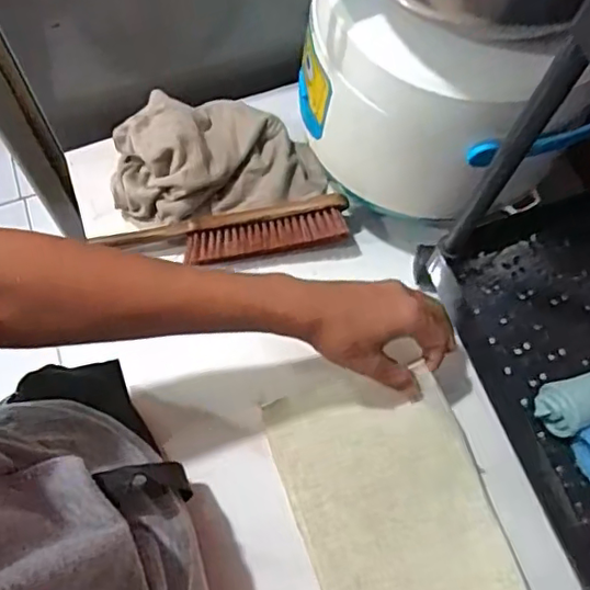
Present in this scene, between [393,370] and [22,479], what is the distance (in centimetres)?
27.1

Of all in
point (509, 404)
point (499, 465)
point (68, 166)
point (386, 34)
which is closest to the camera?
point (386, 34)

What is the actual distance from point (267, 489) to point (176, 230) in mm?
239

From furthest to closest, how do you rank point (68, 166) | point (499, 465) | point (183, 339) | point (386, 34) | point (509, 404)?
point (183, 339) → point (68, 166) → point (499, 465) → point (509, 404) → point (386, 34)

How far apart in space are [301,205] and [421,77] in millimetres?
164

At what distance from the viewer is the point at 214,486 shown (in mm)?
528

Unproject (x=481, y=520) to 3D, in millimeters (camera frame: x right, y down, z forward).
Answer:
(143, 174, 507)

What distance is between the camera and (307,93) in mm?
532

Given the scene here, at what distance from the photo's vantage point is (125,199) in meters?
0.588

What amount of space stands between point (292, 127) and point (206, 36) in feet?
0.428

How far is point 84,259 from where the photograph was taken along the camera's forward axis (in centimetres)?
37.1

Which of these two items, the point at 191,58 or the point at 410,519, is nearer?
the point at 410,519

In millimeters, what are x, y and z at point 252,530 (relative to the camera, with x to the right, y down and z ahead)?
(-36, 193, 519)

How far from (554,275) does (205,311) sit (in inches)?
12.67

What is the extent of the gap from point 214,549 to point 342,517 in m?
0.107

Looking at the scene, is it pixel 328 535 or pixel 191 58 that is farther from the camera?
pixel 191 58

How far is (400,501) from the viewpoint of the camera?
519mm

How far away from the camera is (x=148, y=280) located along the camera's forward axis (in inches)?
15.37

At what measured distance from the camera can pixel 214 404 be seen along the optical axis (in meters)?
0.552

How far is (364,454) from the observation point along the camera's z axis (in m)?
0.527

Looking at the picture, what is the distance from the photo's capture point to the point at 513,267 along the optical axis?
0.569 metres

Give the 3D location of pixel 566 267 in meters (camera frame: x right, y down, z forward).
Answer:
(0.229, -0.023, 0.573)

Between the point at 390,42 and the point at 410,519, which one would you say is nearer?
the point at 390,42
